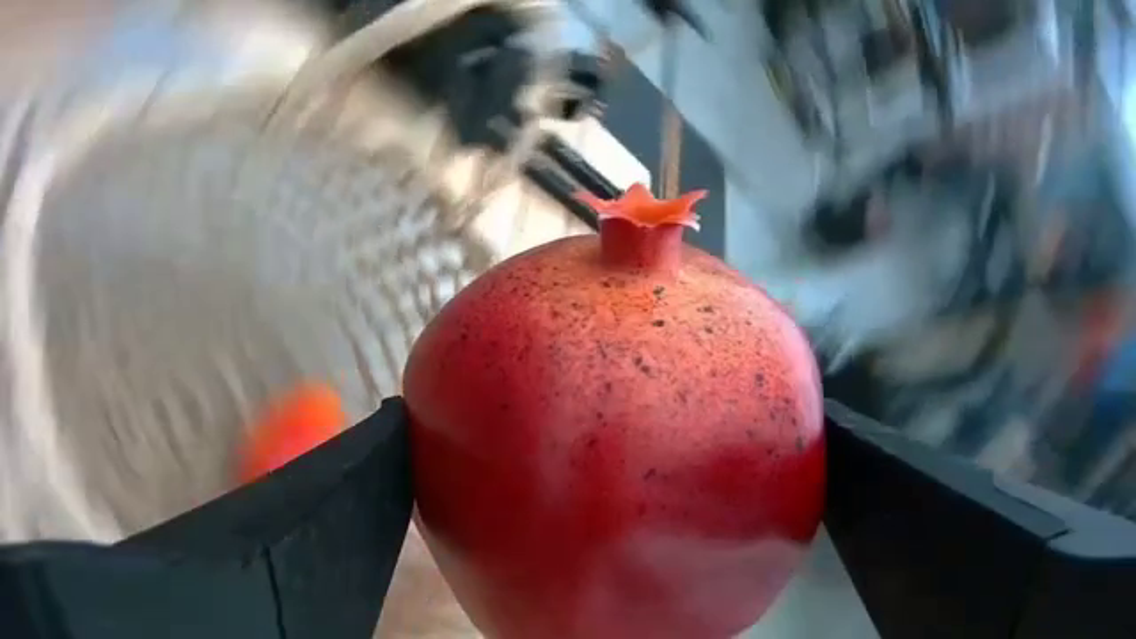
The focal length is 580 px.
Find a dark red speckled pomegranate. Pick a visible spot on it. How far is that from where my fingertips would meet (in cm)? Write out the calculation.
Where the fingertips would meet: at (621, 420), depth ≈ 10.9 cm
Dark red speckled pomegranate: at (615, 442), depth ≈ 7.9 cm
Forward = object depth - fingertip depth = 7.9 - 10.9 = -3.0 cm
Right of the fingertips ≈ -0.4 cm
Down from the fingertips ≈ -0.2 cm
Total distance = √(forward² + right² + down²) = √((-3.0)² + (-0.4)² + (-0.2)²) = 3.0 cm
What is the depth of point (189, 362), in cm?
37.7
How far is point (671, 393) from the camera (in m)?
0.081
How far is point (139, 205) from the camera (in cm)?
37.9
